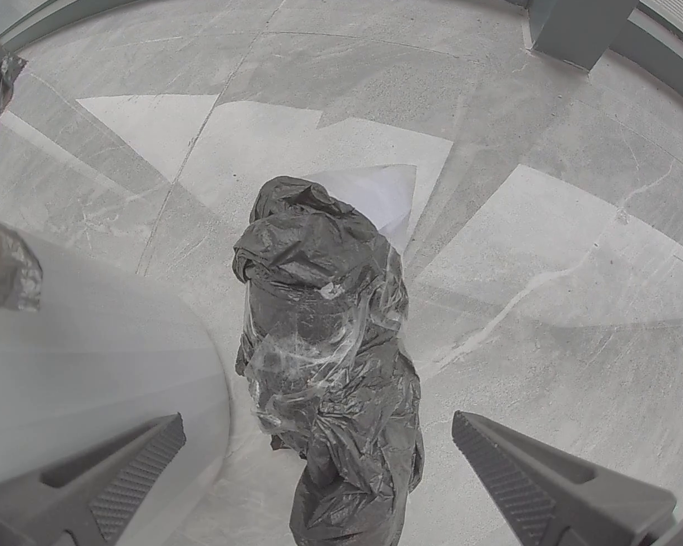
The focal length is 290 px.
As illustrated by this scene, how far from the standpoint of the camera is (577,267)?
0.553 ft

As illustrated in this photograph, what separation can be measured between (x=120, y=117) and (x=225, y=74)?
4.78 inches

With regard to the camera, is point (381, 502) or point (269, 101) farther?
point (269, 101)

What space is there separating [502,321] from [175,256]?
0.748 ft

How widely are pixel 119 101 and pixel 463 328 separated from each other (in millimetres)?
383

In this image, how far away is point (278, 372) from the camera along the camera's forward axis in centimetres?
10.3

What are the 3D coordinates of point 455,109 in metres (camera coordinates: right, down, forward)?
(0.087, -0.121, 0.191)

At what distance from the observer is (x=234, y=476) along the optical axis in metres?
0.161

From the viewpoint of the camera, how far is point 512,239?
176 mm

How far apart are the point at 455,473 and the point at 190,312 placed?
0.200 metres

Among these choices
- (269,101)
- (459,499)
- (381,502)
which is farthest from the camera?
(269,101)

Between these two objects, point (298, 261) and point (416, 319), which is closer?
point (298, 261)

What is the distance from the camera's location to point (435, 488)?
153 mm

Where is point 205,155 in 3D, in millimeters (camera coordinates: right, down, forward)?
(-106, -94, 202)

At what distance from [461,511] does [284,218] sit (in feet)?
0.679

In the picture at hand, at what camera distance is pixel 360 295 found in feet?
0.358

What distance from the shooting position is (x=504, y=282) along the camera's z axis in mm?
172

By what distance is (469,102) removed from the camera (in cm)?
19.1

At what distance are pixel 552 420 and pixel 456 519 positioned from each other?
0.090 m

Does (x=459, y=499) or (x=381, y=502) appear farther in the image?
(x=459, y=499)

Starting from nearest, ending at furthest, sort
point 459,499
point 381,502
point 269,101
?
point 381,502, point 459,499, point 269,101

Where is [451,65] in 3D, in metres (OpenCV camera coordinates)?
(0.092, -0.166, 0.196)

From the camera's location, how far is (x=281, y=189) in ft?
0.338
